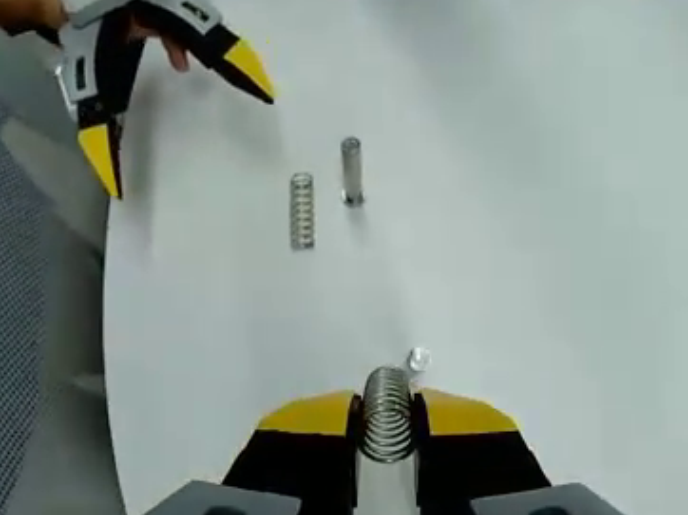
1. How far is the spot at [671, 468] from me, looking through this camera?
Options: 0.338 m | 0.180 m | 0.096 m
0.180 m
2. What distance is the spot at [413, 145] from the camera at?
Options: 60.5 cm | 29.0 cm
29.0 cm
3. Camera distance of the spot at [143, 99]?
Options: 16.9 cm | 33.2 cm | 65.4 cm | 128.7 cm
33.2 cm
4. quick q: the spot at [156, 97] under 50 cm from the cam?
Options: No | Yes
Yes
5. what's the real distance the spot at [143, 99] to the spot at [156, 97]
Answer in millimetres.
16 mm
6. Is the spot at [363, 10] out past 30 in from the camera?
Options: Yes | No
No
